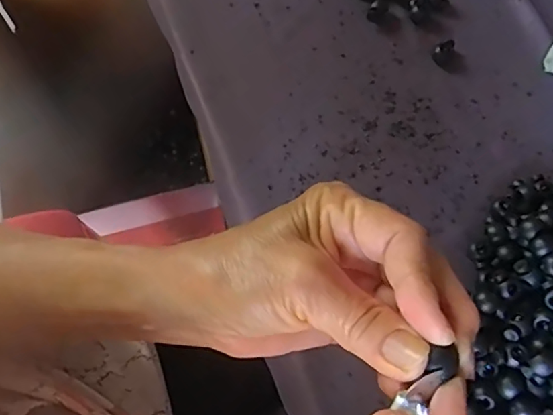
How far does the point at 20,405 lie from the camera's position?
28.4cm

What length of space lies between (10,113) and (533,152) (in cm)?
78.9

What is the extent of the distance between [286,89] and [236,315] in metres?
0.229

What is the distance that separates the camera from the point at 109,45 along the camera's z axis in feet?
2.828

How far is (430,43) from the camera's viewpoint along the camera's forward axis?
41.0 cm

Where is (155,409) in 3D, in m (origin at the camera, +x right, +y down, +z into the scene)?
(-0.078, 0.131, 0.350)

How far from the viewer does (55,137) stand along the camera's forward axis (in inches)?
35.54

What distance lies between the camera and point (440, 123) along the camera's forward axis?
0.390 m

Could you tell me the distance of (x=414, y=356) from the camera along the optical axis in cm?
18.2

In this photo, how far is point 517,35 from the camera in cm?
41.5

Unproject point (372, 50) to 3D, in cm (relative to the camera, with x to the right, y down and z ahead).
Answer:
(7.2, -11.8, 40.8)

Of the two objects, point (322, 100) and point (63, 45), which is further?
point (63, 45)

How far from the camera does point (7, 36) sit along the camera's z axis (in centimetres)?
80.7

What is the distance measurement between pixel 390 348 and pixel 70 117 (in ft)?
2.720

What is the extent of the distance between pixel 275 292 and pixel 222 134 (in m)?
0.206

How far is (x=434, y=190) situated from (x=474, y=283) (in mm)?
70

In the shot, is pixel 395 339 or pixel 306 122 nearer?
pixel 395 339

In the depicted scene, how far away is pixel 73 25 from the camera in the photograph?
0.831 meters

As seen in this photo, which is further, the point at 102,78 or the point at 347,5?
the point at 102,78

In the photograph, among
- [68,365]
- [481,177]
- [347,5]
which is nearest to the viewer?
[68,365]

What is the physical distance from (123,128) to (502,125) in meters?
0.683

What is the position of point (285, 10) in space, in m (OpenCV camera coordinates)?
(0.007, -0.152, 0.416)

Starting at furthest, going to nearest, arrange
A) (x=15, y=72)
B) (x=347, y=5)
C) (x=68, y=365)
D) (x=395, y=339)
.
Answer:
(x=15, y=72) > (x=347, y=5) > (x=68, y=365) > (x=395, y=339)
